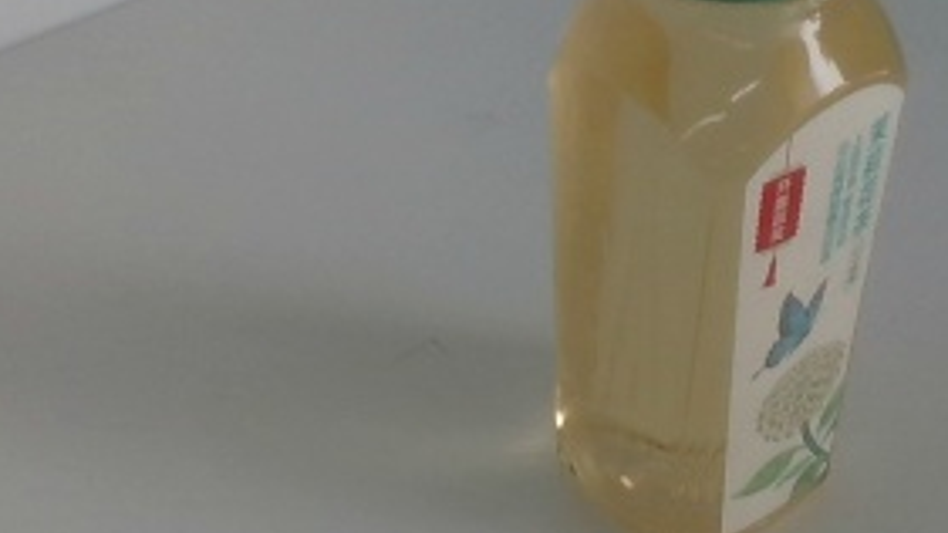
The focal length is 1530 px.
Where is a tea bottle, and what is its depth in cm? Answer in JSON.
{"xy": [733, 227], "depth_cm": 30.1}
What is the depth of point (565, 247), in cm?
33.9
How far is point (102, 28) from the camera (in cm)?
56.7
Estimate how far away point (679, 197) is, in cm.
30.0
